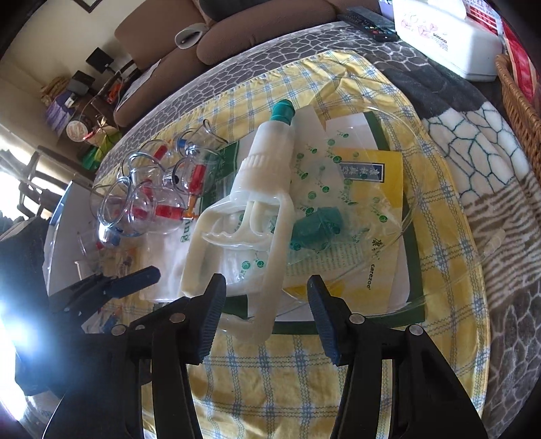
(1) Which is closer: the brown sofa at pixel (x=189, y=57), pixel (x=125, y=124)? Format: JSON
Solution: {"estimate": "brown sofa at pixel (x=189, y=57)"}
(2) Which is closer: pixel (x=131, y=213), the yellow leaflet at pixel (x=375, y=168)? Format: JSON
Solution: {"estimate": "yellow leaflet at pixel (x=375, y=168)"}
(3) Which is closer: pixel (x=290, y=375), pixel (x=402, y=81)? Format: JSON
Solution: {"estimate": "pixel (x=290, y=375)"}
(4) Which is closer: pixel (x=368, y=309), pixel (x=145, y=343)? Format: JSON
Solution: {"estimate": "pixel (x=145, y=343)"}
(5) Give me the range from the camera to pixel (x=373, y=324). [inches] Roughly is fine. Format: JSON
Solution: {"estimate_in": 3}
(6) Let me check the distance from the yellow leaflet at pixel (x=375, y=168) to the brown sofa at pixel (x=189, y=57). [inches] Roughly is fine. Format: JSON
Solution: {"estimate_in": 39}
